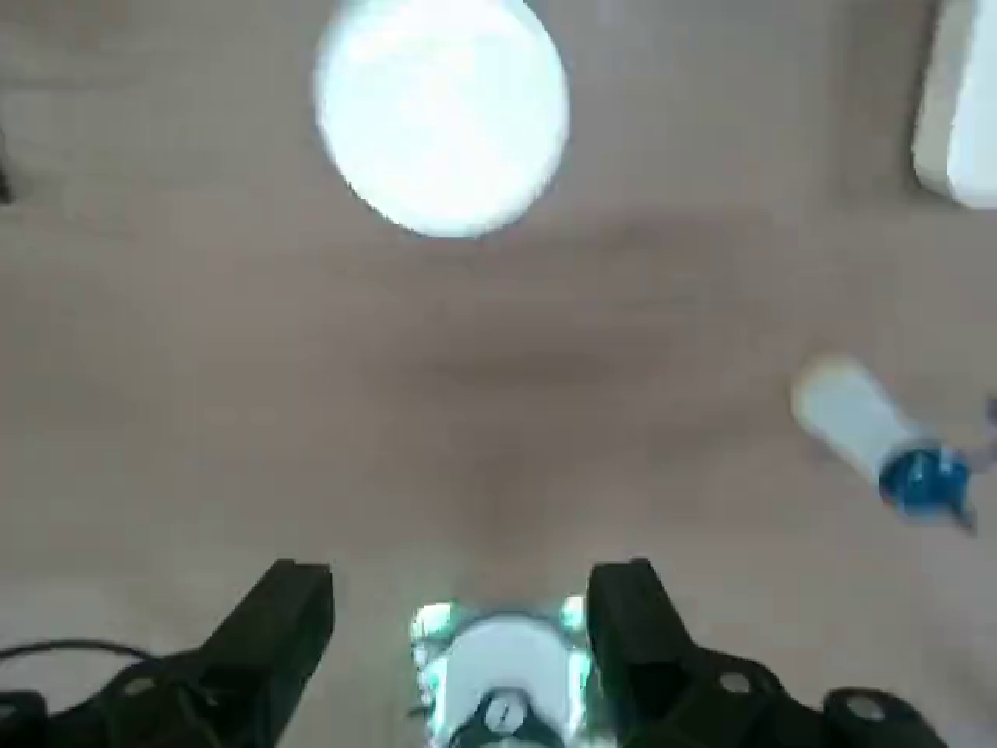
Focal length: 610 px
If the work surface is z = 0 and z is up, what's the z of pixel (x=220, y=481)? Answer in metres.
Measured up from the work surface, pixel (x=220, y=481) is at 0.00 metres.
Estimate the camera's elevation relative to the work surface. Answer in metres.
The camera is 0.52 metres above the work surface.
